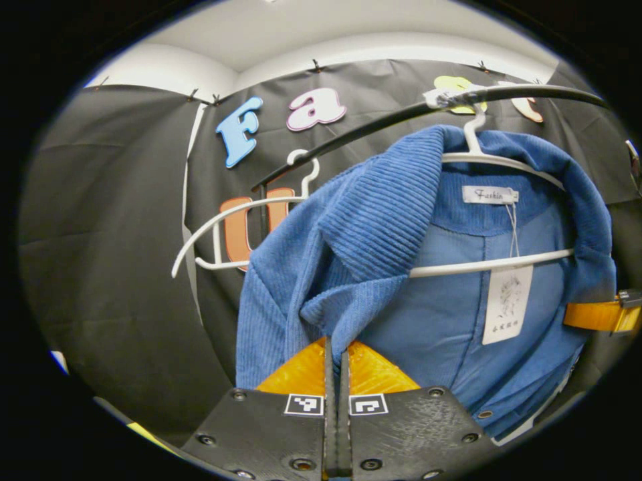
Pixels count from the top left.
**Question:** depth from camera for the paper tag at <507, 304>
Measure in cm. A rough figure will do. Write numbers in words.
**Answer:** twelve centimetres

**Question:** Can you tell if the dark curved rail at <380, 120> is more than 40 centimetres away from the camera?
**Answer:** no

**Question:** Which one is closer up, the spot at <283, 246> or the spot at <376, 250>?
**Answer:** the spot at <376, 250>

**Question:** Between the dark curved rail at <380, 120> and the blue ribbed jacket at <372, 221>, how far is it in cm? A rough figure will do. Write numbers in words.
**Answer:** fifteen centimetres

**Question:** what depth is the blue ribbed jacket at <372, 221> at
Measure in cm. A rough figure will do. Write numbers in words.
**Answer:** eleven centimetres

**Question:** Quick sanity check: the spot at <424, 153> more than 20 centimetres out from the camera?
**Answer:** no

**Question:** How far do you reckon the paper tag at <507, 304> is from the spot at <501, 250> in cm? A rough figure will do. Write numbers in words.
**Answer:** five centimetres

